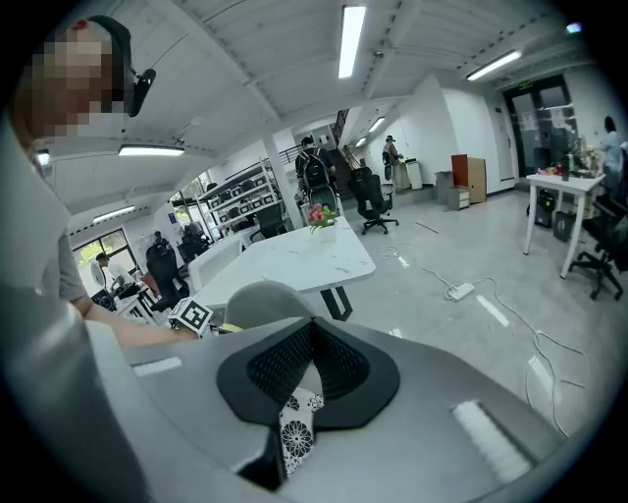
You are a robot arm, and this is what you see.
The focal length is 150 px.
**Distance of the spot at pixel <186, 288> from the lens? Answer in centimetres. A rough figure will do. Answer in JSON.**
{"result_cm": 166}

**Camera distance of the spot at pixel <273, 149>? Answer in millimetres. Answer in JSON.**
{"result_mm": 3003}

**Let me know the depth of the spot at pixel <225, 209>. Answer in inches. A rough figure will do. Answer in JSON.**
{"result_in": 130}

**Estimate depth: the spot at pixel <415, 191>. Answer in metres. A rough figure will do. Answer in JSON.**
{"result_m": 3.18}

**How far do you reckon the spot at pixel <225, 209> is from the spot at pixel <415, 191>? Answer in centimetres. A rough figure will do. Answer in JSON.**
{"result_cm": 474}

